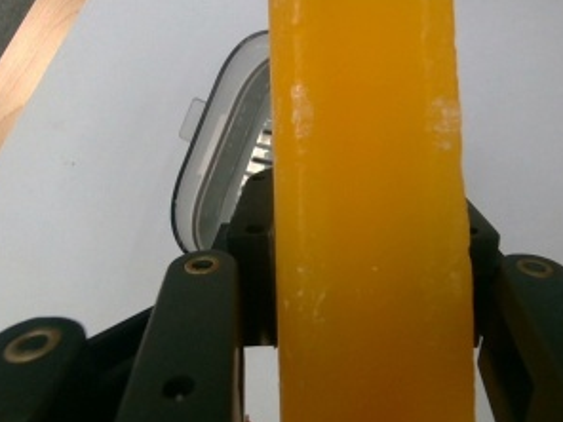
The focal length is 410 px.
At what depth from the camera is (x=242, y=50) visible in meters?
0.197

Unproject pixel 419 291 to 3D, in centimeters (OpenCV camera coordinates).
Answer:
(2.4, 1.4, 7.0)

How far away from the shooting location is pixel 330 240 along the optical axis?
72 mm

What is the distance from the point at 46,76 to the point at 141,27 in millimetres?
74

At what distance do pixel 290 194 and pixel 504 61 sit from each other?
21.9 centimetres

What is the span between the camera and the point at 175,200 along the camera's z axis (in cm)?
18.5

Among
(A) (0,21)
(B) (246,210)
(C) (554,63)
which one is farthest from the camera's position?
(A) (0,21)

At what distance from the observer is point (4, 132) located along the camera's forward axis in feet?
1.035

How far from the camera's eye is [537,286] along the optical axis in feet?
0.221

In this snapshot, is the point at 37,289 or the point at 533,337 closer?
the point at 533,337

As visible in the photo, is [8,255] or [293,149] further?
[8,255]

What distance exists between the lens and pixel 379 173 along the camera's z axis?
0.236ft

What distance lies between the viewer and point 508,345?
69mm

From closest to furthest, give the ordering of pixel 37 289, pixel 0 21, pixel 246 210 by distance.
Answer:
pixel 246 210
pixel 37 289
pixel 0 21

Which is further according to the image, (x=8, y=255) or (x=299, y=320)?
(x=8, y=255)

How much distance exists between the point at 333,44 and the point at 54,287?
248mm

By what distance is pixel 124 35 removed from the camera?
0.961 feet

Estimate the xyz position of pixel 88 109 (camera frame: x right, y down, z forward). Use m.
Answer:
(-0.128, -0.068, 0.284)

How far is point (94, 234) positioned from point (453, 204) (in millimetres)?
240

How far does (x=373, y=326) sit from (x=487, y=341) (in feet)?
0.082

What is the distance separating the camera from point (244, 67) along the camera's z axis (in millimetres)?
210

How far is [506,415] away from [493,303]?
1.9cm

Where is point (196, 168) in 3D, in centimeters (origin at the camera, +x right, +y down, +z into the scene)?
(-4.0, -2.1, 20.3)
